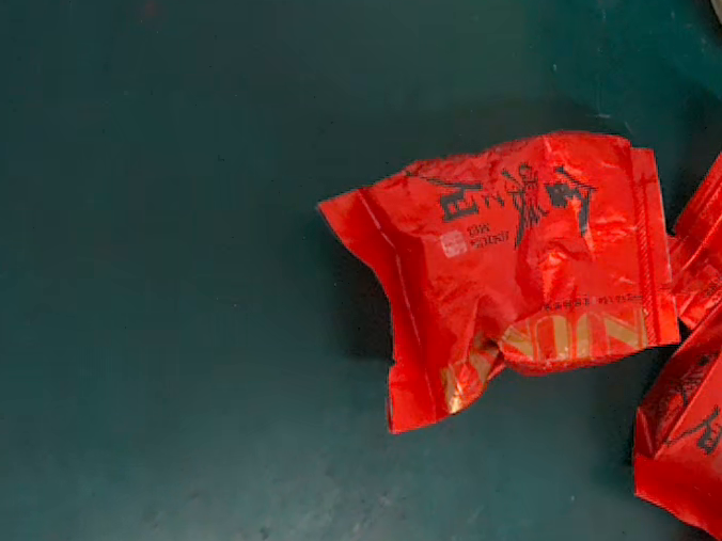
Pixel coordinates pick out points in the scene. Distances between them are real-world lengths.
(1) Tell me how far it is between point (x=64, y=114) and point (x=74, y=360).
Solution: Approx. 4.7 centimeters.
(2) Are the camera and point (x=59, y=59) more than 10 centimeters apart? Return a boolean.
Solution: True
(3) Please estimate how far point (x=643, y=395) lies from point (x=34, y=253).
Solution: Approx. 15.8 centimeters.
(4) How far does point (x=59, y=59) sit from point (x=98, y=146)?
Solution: Approx. 1.7 centimeters.
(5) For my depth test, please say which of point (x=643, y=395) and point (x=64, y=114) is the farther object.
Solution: Point (x=643, y=395).
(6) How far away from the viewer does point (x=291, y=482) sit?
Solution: Approx. 17.3 centimeters.
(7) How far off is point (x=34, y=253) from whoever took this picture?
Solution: Approx. 16.4 centimeters.
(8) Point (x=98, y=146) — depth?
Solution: Approx. 16.9 centimeters.
